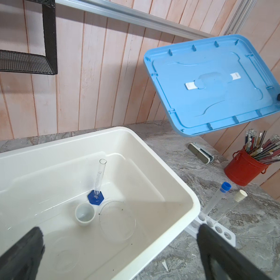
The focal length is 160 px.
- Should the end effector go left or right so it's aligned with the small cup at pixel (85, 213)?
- It's left for the small cup at pixel (85, 213).
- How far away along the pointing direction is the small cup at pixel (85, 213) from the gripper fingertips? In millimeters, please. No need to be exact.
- 200 mm more.
